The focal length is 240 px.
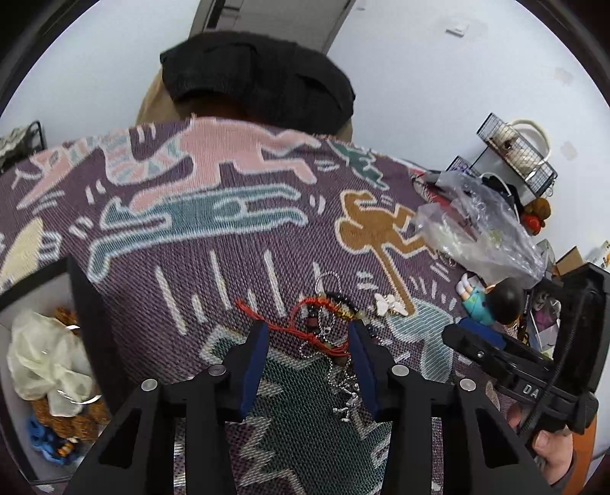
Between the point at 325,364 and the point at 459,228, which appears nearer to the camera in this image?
the point at 325,364

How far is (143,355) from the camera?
12.2cm

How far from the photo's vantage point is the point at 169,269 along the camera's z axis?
16.3 centimetres

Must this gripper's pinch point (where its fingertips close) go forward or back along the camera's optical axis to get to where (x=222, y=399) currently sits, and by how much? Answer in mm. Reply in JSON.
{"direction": "back", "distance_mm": 67}

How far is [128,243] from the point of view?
6.23 inches

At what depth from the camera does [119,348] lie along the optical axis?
115mm

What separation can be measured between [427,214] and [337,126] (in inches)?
12.38

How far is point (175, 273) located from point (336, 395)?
15.5cm

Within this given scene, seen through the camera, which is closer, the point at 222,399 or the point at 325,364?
the point at 222,399

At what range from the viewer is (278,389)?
0.145 meters

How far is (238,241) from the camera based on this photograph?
20.3 centimetres

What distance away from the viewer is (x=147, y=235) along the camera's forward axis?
0.170 m

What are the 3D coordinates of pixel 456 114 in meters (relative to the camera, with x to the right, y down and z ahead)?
(0.560, -0.565, 0.610)

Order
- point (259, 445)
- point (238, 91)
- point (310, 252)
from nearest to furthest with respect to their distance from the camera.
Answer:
1. point (259, 445)
2. point (310, 252)
3. point (238, 91)

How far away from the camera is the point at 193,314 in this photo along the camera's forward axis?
0.153m

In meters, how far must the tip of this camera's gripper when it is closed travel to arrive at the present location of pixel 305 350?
0.049

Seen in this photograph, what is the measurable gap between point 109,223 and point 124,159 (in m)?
0.110

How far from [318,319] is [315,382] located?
52mm

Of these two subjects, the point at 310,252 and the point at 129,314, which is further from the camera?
the point at 310,252

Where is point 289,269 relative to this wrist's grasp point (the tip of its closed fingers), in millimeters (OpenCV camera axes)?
(-15, -31, 76)

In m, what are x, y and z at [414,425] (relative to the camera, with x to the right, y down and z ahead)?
(0.031, 0.046, 0.050)

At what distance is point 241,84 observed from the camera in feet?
1.183

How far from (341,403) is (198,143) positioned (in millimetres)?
321

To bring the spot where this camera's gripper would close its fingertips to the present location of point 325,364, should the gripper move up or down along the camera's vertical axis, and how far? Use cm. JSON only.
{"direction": "down", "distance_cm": 4.1}

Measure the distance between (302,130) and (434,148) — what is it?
61.2 centimetres

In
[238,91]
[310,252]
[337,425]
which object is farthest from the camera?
[238,91]

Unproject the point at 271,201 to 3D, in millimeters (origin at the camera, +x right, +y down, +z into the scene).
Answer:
(-38, -69, 247)
